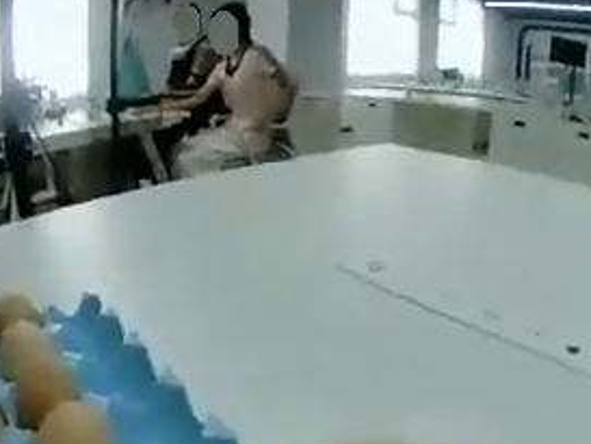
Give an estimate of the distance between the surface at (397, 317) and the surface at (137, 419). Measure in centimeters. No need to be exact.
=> approx 21 cm
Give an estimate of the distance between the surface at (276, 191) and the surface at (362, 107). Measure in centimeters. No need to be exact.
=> approx 275 cm
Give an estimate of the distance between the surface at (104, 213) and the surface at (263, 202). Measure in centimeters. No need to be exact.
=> approx 24 cm
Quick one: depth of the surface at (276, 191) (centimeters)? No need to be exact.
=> 71 cm or so.
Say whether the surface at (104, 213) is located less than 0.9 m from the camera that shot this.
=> Yep.
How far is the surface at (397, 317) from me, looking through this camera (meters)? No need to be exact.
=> Estimated at 0.34 m.
